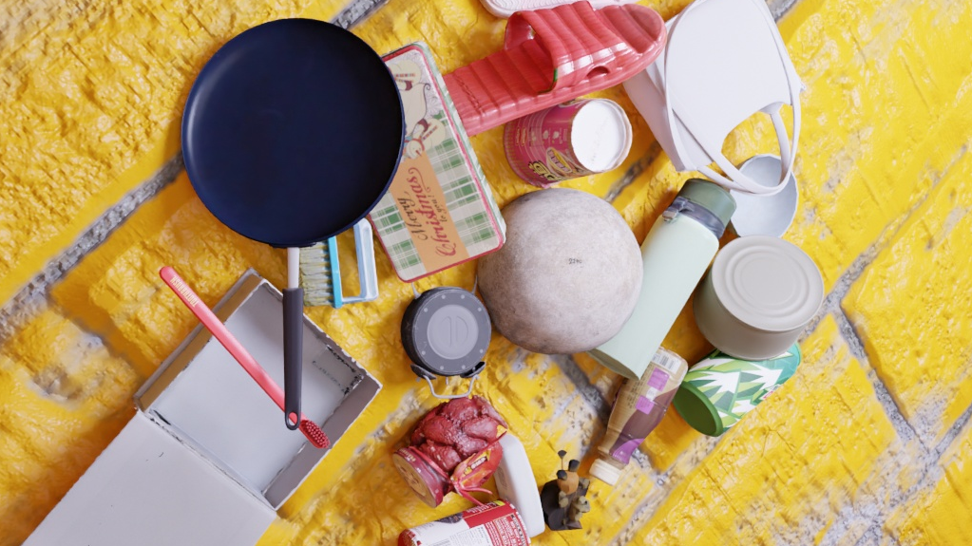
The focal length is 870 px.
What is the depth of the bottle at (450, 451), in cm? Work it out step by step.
Edge pixels: (393, 454), (502, 453)
Actual size across the line of sight ≈ 11.1 cm
Apparent size = √((502 − 393)² + (454 − 453)²) = 109 px
Depth = focal length × actual size ÷ apparent size = 870 × 11.1 ÷ 109 = 88.6 cm
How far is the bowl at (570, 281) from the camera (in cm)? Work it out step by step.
Edge pixels: (476, 270), (642, 270)
Actual size across the line of sight ≈ 16.9 cm
Apparent size = 642 − 476 = 166 px
Depth = focal length × actual size ÷ apparent size = 870 × 16.9 ÷ 166 = 88.6 cm
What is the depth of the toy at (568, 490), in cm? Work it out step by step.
Edge pixels: (564, 450), (564, 530)
Actual size across the line of sight ≈ 8.9 cm
Apparent size = 530 − 450 = 80 px
Depth = focal length × actual size ÷ apparent size = 870 × 8.9 ÷ 80 = 96.8 cm
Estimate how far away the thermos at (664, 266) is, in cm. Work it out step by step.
Edge pixels: (719, 184), (608, 368)
Actual size across the line of sight ≈ 23.9 cm
Apparent size = √((719 − 608)² + (368 − 184)²) = 215 px
Depth = focal length × actual size ÷ apparent size = 870 × 23.9 ÷ 215 = 96.7 cm
